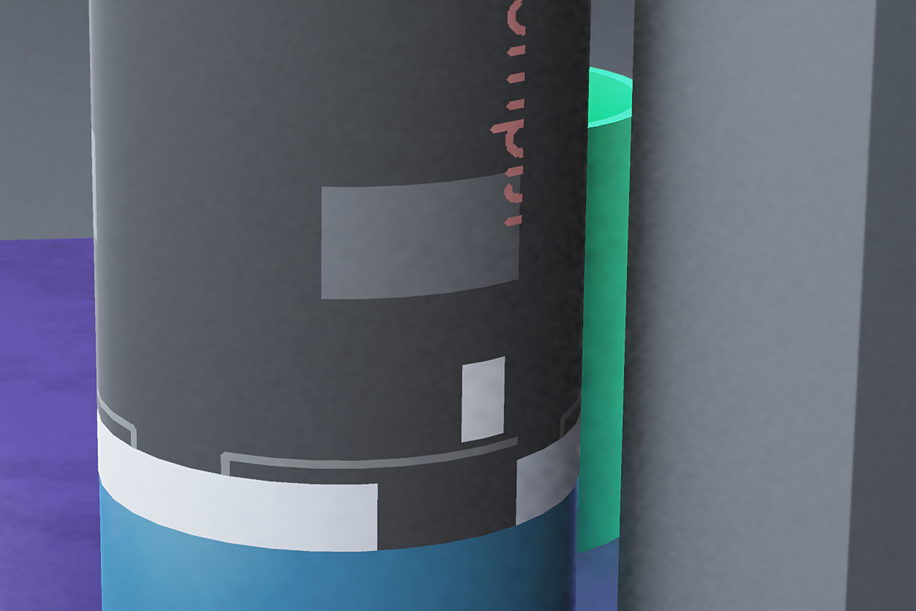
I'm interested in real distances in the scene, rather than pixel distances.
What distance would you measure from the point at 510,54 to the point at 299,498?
0.084 m

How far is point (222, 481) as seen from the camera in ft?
1.832

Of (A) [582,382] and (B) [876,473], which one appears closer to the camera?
(B) [876,473]

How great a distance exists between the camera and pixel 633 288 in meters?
0.587

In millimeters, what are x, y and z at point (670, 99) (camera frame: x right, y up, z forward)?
(35, 34, 537)

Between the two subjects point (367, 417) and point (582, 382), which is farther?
point (582, 382)

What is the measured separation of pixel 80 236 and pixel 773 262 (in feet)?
1.947

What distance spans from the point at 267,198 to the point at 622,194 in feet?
0.431

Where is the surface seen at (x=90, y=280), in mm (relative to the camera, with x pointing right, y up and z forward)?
(-96, 7, 854)

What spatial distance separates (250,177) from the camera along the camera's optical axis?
1.774 ft

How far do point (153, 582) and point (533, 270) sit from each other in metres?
0.087

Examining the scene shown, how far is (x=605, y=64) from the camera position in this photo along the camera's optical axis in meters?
1.015

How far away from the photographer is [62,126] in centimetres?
99.7

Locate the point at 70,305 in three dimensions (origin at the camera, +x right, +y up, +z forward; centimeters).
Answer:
(-9.9, 0.0, 83.2)

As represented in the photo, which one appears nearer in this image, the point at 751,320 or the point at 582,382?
the point at 751,320

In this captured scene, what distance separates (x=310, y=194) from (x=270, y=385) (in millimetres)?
34

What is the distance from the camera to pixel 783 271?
429 millimetres

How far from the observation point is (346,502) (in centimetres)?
55.5

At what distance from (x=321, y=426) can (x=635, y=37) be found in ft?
0.305

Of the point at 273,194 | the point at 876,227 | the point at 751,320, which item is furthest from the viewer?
the point at 273,194

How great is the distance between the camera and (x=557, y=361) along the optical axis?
1.879 feet

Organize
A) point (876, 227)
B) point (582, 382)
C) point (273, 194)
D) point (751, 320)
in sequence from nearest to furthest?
point (876, 227) → point (751, 320) → point (273, 194) → point (582, 382)

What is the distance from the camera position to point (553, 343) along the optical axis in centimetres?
57.0
